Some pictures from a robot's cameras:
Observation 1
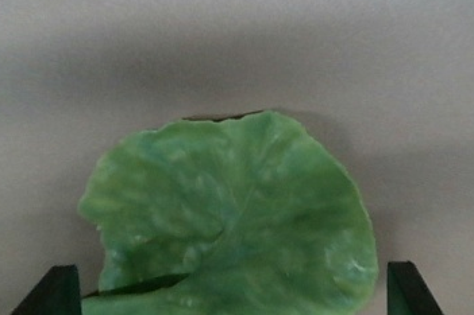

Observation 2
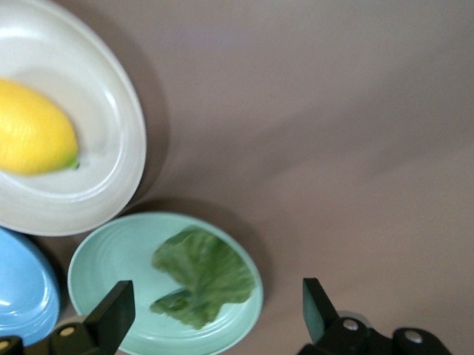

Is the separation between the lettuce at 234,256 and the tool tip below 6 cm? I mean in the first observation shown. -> Yep.
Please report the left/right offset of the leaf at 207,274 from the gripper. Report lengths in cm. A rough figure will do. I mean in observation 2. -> 2 left
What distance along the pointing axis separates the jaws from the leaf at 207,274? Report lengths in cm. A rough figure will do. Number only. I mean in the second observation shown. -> 12
